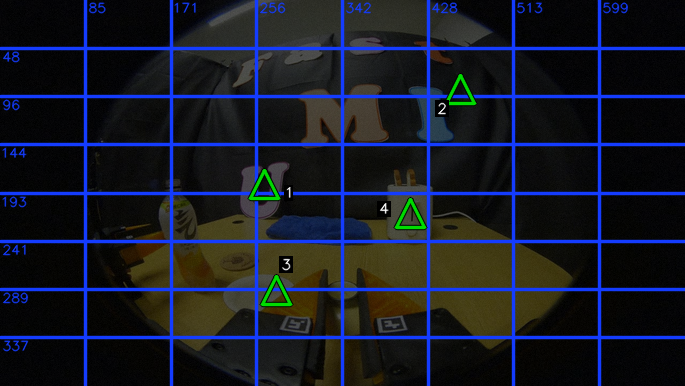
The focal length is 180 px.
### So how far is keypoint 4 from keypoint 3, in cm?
37.6 cm.

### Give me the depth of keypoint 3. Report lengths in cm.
18.5 cm.

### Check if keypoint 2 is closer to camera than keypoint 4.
No.

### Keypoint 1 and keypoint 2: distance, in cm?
115.4 cm.

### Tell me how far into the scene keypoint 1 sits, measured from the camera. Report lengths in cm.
83.6 cm.

